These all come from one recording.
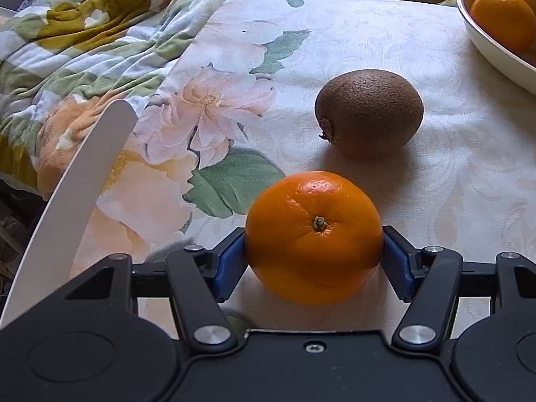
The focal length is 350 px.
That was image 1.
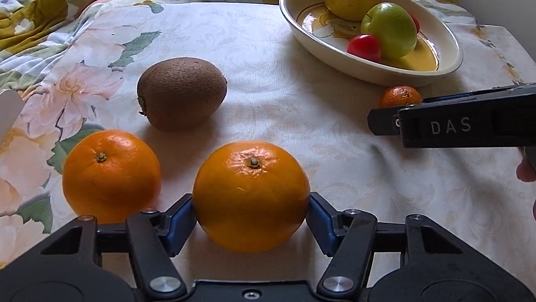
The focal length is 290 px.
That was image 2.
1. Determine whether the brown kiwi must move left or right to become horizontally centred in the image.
right
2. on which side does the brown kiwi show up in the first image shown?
right
